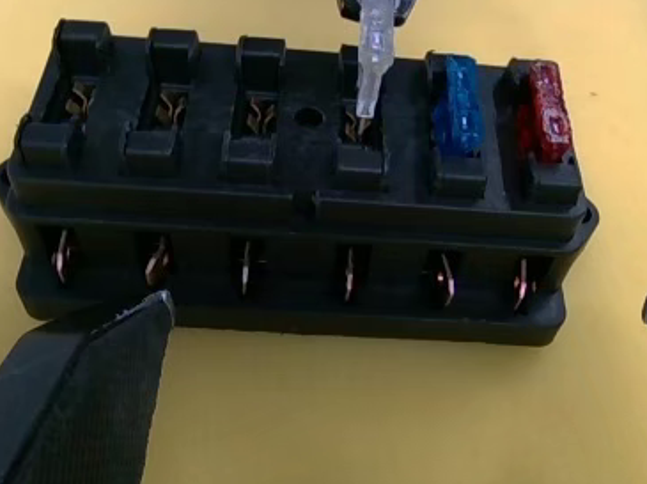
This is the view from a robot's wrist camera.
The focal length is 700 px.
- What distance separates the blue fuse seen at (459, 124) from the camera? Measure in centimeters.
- 11.2 cm.
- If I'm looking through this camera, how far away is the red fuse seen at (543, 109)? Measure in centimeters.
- 11.5 cm.
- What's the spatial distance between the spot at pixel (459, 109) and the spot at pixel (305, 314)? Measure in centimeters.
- 4.3 cm.
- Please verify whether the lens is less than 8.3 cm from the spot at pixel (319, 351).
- No.
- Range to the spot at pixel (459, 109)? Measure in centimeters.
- 11.4 cm.
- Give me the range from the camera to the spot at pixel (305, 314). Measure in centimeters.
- 12.1 cm.
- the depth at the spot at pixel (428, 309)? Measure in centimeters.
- 12.1 cm.
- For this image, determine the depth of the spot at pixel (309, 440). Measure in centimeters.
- 11.4 cm.
